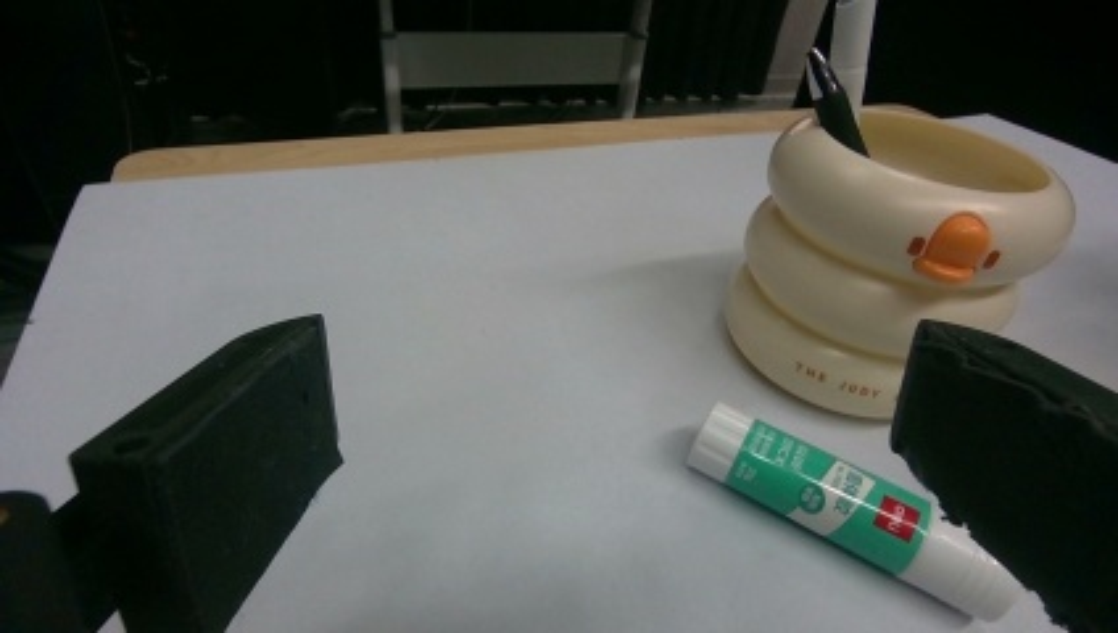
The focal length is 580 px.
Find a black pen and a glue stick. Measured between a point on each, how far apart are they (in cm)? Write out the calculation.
Black pen: at (829, 96), depth ≈ 20.4 cm
Glue stick: at (855, 507), depth ≈ 17.4 cm
Difference across the image ≈ 13.7 cm
Depth difference = 20.4 - 17.4 = 3.0 cm
Distance = √(difference across the image² + depth difference²) = √(13.7² + 3.0²) = 14.0 cm
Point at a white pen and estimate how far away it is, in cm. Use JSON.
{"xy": [853, 30], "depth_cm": 19.7}
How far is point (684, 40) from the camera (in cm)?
235.9
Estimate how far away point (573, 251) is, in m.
0.313
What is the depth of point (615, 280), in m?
0.296
